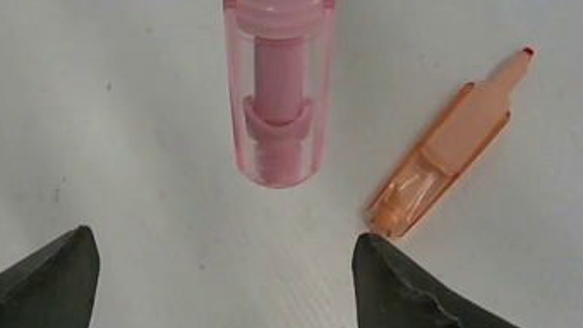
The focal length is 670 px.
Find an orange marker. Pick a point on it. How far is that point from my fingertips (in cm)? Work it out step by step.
Where the fingertips would meet: pixel (224, 246), depth: about 14.9 cm
Orange marker: pixel (441, 153), depth: about 30.6 cm
Forward = object depth - fingertip depth = 30.6 - 14.9 = 15.7 cm
Right of the fingertips: about 9.2 cm
Down from the fingertips: about -2.5 cm
Distance = sqrt(forward^2 + right^2 + down^2) = sqrt(15.7^2 + 9.2^2 + (-2.5)^2) = 18.4 cm
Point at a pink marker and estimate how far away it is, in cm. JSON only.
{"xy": [278, 42], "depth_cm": 14.5}
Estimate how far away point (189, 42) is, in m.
0.327
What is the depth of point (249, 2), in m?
0.142
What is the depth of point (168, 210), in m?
0.309
